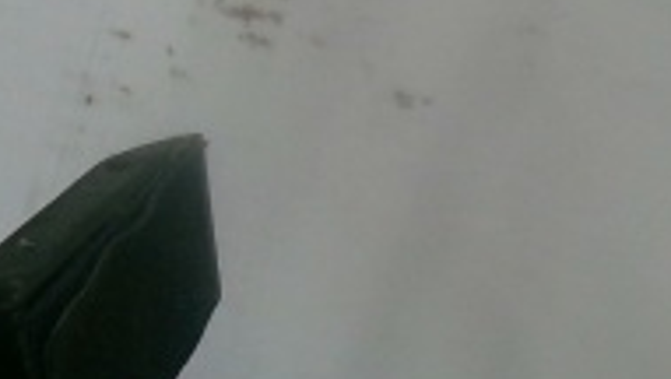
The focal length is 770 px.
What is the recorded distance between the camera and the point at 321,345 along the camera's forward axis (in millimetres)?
336

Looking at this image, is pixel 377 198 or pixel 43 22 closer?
pixel 377 198

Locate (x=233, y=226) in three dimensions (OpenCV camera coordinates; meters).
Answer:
(-0.042, 0.015, 0.339)

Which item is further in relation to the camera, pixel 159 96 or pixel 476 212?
pixel 159 96

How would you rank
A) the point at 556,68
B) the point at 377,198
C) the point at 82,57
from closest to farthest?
the point at 556,68 < the point at 377,198 < the point at 82,57

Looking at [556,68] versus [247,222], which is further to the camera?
[247,222]

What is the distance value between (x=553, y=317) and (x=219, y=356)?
14.3 cm

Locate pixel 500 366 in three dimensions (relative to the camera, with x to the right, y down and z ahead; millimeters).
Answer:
(70, 74, 321)

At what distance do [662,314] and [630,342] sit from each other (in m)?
0.018

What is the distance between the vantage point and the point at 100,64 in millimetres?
346

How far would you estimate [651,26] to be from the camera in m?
0.296

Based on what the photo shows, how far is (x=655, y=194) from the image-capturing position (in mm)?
302

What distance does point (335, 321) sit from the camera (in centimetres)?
33.4

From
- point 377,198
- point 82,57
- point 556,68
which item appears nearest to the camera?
point 556,68

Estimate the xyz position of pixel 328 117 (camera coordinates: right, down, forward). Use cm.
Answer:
(-0.2, -3.1, 32.7)

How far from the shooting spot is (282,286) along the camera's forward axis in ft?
1.106

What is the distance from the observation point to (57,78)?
351mm

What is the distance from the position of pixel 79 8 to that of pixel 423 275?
189 millimetres

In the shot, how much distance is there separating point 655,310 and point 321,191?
0.487ft

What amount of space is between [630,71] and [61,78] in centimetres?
24.5

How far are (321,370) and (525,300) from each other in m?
0.092

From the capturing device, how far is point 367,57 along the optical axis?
0.321 m

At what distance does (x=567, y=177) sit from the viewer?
308 millimetres
